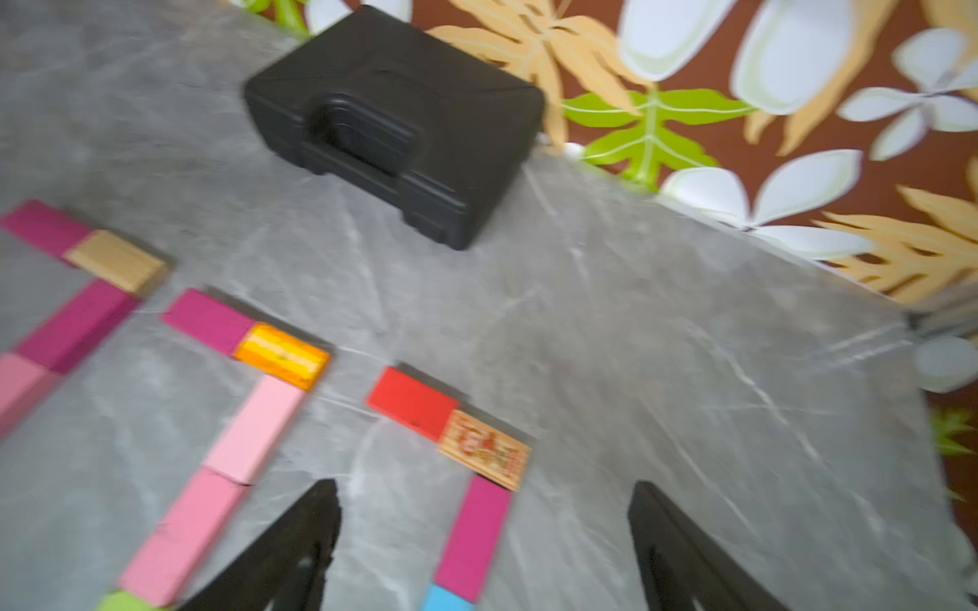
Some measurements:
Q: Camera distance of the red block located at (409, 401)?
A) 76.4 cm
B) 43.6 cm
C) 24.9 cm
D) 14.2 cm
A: C)
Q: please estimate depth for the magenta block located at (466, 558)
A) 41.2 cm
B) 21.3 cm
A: B)
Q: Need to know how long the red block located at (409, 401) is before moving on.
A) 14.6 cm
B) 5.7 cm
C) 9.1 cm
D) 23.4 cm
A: B)
